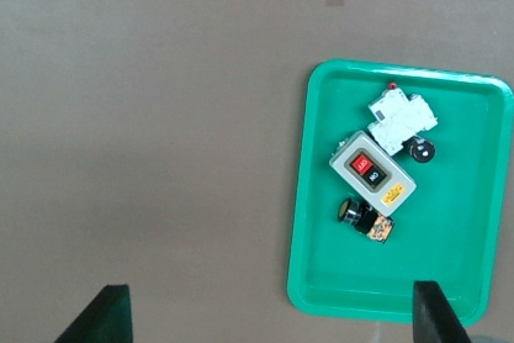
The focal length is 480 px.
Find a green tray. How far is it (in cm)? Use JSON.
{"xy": [348, 275], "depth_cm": 64.2}
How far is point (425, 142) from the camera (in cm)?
57.9
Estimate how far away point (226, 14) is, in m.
0.615
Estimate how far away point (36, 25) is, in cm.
61.4
